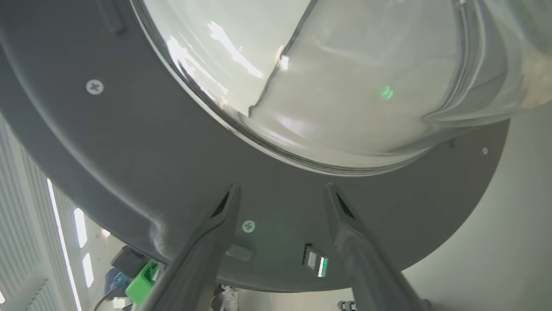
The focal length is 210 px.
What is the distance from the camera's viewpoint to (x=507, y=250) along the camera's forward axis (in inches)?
14.51

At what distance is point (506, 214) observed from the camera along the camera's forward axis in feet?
1.279

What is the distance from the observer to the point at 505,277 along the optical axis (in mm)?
360

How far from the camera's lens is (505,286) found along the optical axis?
0.358 metres
